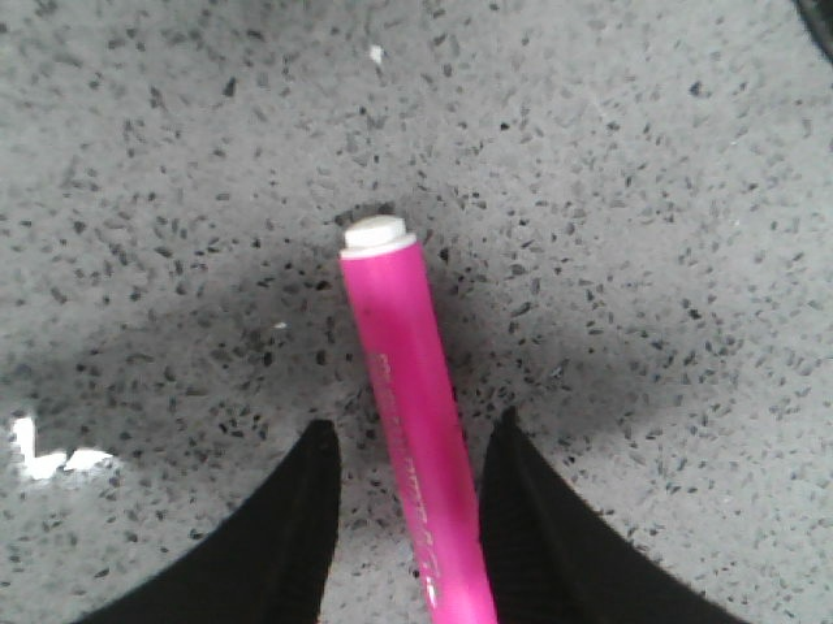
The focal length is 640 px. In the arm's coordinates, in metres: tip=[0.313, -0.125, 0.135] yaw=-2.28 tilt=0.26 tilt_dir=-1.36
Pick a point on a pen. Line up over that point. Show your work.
Pen: at (397, 377)
Where the gripper would land: (406, 448)
Error right in the image ≈ -0.002 m
Error up in the image ≈ 0.014 m
Image right, in the arm's axes = (cos(yaw), sin(yaw)) = (cos(-2.28), sin(-2.28)) = (-0.651, -0.759)
Image up, in the arm's axes = (-sin(yaw), cos(yaw)) = (0.759, -0.651)
Move = error right · image right + error up · image up = -0.002 · (-0.651, -0.759) + 0.014 · (0.759, -0.651) = (0.012, -0.008) m
Goal = tip + move = (0.313, -0.125) + (0.012, -0.008) = (0.325, -0.133) m
Distance to move = √(0.012² + (-0.008)²) = 0.014 m
Lined up to begin with (within 0.02 m)? 0.014 < 0.02, so yes
